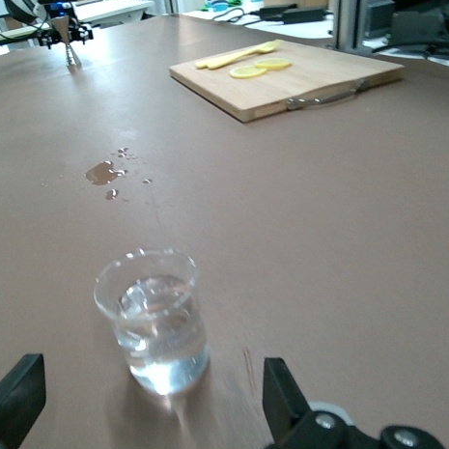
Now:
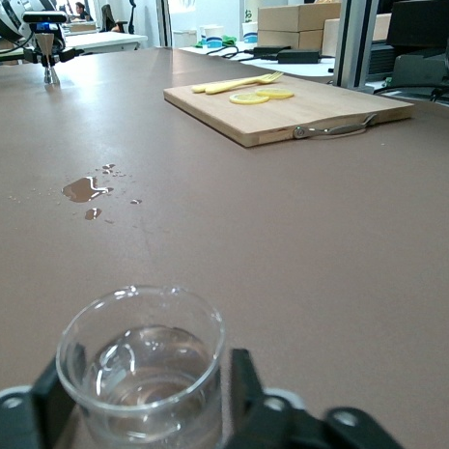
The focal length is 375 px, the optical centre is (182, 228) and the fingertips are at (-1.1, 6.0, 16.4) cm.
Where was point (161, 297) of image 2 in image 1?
[160, 256]
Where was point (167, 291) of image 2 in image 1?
[164, 252]
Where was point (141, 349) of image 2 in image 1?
[149, 293]
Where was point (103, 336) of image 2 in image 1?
[124, 286]
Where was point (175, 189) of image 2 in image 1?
[180, 167]
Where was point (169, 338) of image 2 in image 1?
[166, 285]
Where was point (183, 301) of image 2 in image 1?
[175, 258]
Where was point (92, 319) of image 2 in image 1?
[115, 275]
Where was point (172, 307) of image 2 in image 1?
[167, 262]
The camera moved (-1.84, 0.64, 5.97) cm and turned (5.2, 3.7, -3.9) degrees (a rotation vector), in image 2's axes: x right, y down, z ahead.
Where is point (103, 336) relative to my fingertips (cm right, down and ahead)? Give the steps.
Match in image 1: (124, 286)
Lens distortion: small
Corrected for the turn = (124, 286) rotated by (-5.2, -3.7, 3.9) degrees = (92, 317)
Parallax in y = 317 - 336 = -19 px
Pixels from centre = 317 - 228 = 89 px
Depth = (focal length * move down - pixels from centre * move ahead) / parallax = (375 * 0.64 - 89 * 5.97) / (-19) = (240 - 531.33) / (-19) = -291.33 / (-19) = 15.3 cm
Right of the camera = (x - centre x) * depth / focal length = (103 - 182) * 15.3 / 375 = -3.2 cm
Down from the camera = (y - centre y) * depth / focal length = (336 - 228) * 15.3 / 375 = 4.4 cm
Offset = (right, down, depth) - fingertips = (-3.2, 4.4, 15.3) - (-1.1, 6.0, 16.4) = (-2.1, -1.6, -1.1) cm
Is that point where the fingertips would close? maybe
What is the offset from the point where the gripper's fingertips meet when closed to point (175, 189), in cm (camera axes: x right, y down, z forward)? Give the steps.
Match in image 1: (180, 167)
Lens distortion: small
Corrected for the turn = (180, 167) rotated by (-5.2, -3.7, 3.9) degrees = (159, 201)
Parallax in x = 159 - 175 = -16 px
Pixels from centre = 159 - 182 = -23 px
Depth = (focal length * move right - pixels from centre * move ahead) / parallax = (375 * (-1.84) - (-23) * 5.97) / (-16) = (-690 - (-137.31)) / (-16) = -552.69 / (-16) = 34.5 cm
Right of the camera = (x - centre x) * depth / focal length = (175 - 182) * 34.5 / 375 = -0.6 cm
Down from the camera = (y - centre y) * depth / focal length = (189 - 228) * 34.5 / 375 = -3.6 cm
Offset = (right, down, depth) - fingertips = (-0.6, -3.6, 34.5) - (-1.1, 6.0, 16.4) = (0.5, -9.6, 18.1) cm
Is that point where the fingertips would close? no
